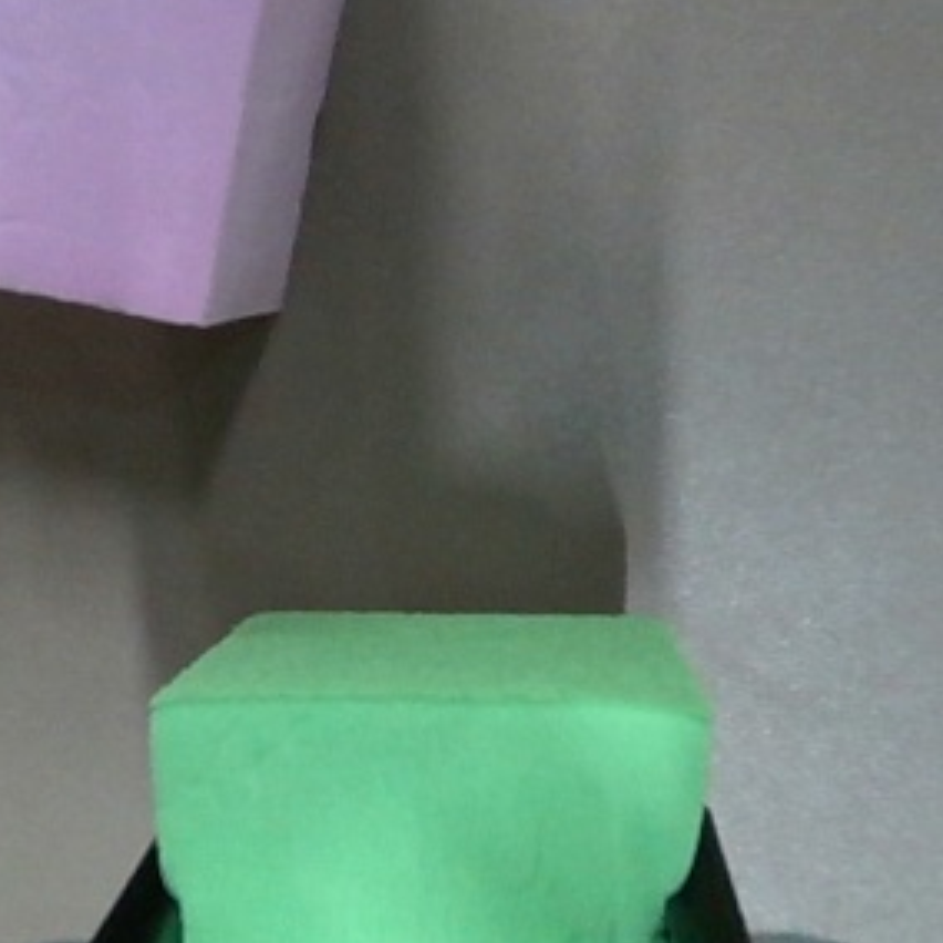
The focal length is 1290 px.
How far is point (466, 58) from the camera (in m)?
0.198
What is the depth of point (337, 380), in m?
0.201
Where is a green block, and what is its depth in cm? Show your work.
Position in the image: (433, 818)
Edge pixels: (180, 903), (662, 903)
Apparent size = 662 − 180 = 482 px
Physical size ≈ 5.0 cm
Depth = focal length × physical size ÷ apparent size = 1290 × 5.0 ÷ 482 = 13.4 cm
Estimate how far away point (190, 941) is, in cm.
13.3
